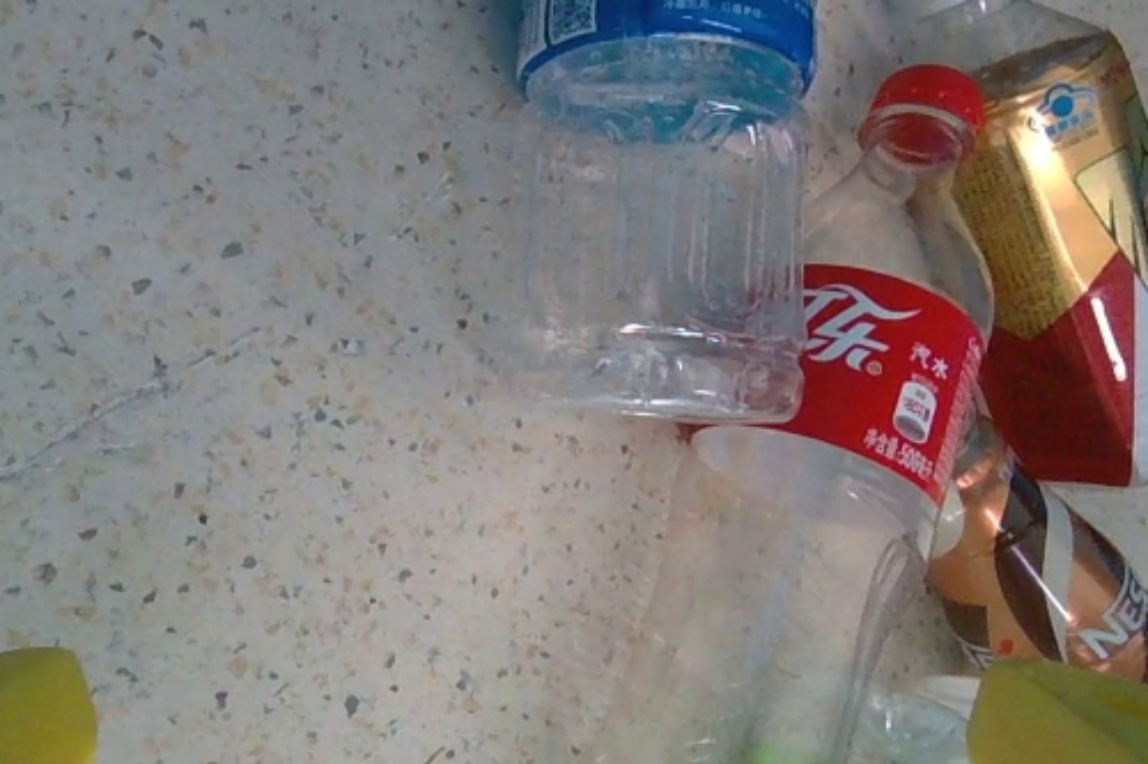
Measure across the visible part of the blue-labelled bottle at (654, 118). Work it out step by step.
Real span ≈ 5.9 cm
Edge pixels: (530, 114), (805, 125)
Span in the image = √((805 - 530)² + (125 - 114)²) = 275 px
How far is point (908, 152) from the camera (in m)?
0.25
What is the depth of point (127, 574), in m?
0.16
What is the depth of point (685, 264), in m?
0.18
